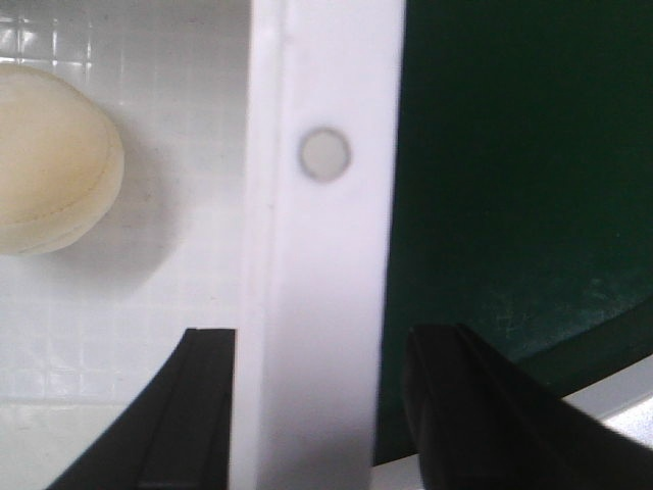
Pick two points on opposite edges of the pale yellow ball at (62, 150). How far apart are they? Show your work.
Actual size ≈ 7.5 cm
Opposite edges: (62, 81), (62, 247)
Size in the image = 247 − 81 = 166 px
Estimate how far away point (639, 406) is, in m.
0.25
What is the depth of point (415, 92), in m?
0.28
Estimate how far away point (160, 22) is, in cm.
26.4
